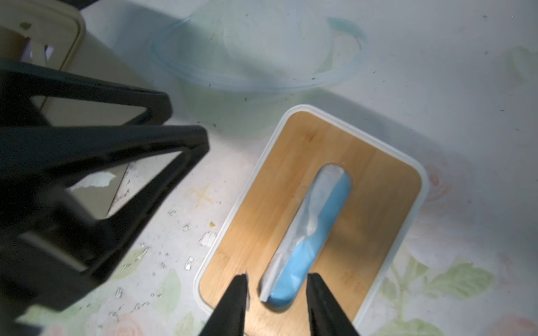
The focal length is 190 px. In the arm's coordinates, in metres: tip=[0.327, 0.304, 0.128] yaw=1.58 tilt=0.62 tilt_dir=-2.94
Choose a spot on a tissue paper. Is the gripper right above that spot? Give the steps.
Tissue paper: at (313, 232)
Going straight down, the gripper lands at: (281, 253)
Gap right in the image: about 0.026 m
Gap up in the image: about 0.016 m
Image right, in the arm's axes = (cos(yaw), sin(yaw)) = (cos(1.58), sin(1.58)) = (-0.009, 1.000)
Image up, in the arm's axes = (-sin(yaw), cos(yaw)) = (-1.000, -0.009)
Move = gap right * image right + gap up * image up = 0.026 * (-0.009, 1.000) + 0.016 * (-1.000, -0.009) = (-0.016, 0.026) m
Goal = tip + move = (0.327, 0.304) + (-0.016, 0.026) = (0.311, 0.330) m
Distance to move = sqrt((-0.016)^2 + 0.026^2) = 0.031 m
Lined up (within 0.02 m)? 0.031 >= 0.02, so no
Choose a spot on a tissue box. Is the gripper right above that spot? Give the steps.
Tissue box: at (290, 180)
Going straight down, the gripper lands at: (281, 253)
Gap right in the image: about 0.007 m
Gap up in the image: about 0.053 m
Image right, in the arm's axes = (cos(yaw), sin(yaw)) = (cos(1.58), sin(1.58)) = (-0.009, 1.000)
Image up, in the arm's axes = (-sin(yaw), cos(yaw)) = (-1.000, -0.009)
Move = gap right * image right + gap up * image up = 0.007 * (-0.009, 1.000) + 0.053 * (-1.000, -0.009) = (-0.053, 0.007) m
Goal = tip + move = (0.327, 0.304) + (-0.053, 0.007) = (0.274, 0.311) m
Distance to move = sqrt((-0.053)^2 + 0.007^2) = 0.053 m
Lined up (within 0.02 m)? 0.053 >= 0.02, so no
